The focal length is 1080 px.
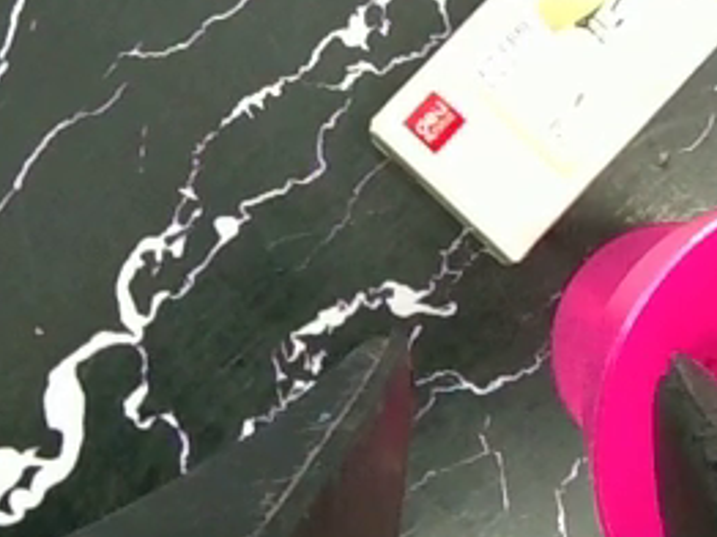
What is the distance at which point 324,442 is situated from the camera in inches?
4.29

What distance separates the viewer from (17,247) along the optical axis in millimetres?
333

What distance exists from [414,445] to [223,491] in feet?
0.745

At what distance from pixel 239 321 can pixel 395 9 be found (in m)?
0.103

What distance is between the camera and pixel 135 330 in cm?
32.9

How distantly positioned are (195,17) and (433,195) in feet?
0.287

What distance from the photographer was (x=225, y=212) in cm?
32.6

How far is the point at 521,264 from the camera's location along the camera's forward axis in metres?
0.316

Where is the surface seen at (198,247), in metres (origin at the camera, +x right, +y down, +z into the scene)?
(-0.046, -0.006, 0.327)

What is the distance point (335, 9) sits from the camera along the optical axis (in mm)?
320

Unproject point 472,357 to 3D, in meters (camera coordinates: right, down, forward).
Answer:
(0.034, 0.026, 0.318)

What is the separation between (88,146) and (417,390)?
0.120 meters

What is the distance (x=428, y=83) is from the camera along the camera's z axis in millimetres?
283

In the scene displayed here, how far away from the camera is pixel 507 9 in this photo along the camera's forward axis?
0.918 feet

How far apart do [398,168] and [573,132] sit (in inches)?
2.41

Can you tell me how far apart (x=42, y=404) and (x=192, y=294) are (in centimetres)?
5.4

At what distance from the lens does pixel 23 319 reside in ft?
1.092

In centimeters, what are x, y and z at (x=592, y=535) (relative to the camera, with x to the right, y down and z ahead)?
(6.9, 7.9, 31.4)
